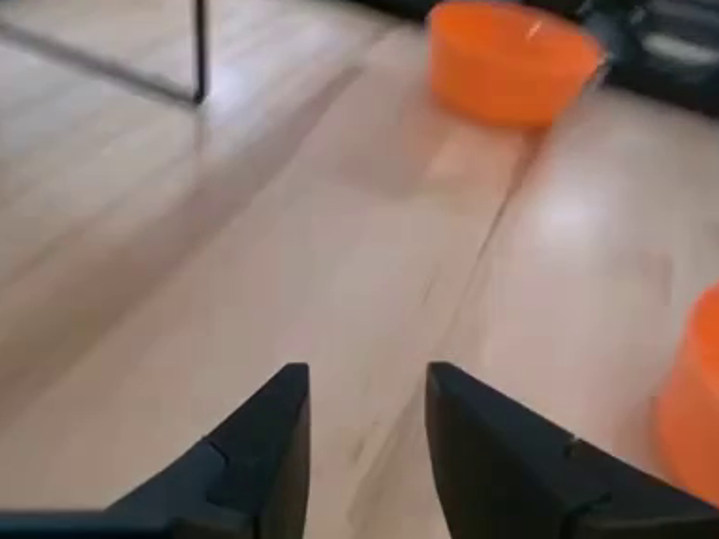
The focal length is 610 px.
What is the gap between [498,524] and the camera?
0.074 meters

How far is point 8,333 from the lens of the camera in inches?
8.43

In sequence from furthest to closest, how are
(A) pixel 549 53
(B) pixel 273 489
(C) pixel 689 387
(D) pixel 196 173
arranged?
(A) pixel 549 53 > (D) pixel 196 173 > (C) pixel 689 387 > (B) pixel 273 489

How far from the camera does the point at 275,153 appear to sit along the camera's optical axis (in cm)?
34.1

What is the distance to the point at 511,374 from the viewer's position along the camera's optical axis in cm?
24.9

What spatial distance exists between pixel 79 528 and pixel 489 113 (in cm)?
40.9

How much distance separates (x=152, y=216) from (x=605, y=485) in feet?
0.828

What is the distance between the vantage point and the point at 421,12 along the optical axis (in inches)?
21.38

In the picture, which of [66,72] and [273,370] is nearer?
[273,370]

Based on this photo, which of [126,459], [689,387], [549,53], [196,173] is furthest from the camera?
[549,53]

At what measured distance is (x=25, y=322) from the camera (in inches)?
8.64

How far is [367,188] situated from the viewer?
33.2 centimetres

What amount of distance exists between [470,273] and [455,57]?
0.176 meters

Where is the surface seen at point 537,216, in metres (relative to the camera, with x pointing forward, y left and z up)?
(0.343, -0.097, 0.029)

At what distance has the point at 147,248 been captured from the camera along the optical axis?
0.862ft

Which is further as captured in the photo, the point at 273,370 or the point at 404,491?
the point at 273,370

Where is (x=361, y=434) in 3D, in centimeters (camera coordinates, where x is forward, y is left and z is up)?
(21.2, 0.0, -5.8)

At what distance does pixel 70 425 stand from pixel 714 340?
24.7cm

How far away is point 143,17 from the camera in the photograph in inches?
17.77

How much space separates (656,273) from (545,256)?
0.060m

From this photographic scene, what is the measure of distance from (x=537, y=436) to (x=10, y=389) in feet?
0.614

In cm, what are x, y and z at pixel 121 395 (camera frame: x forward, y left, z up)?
(20.4, 8.3, -4.4)

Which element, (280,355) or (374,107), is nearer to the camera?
(280,355)
